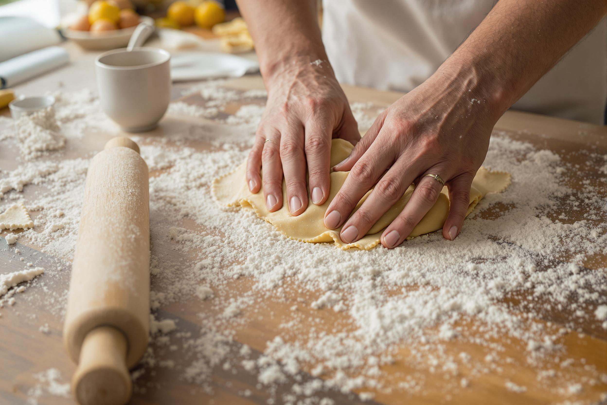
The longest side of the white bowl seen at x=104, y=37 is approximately sixteen centimetres.
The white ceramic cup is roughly nine centimetres across.
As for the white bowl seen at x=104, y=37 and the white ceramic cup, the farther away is the white bowl.
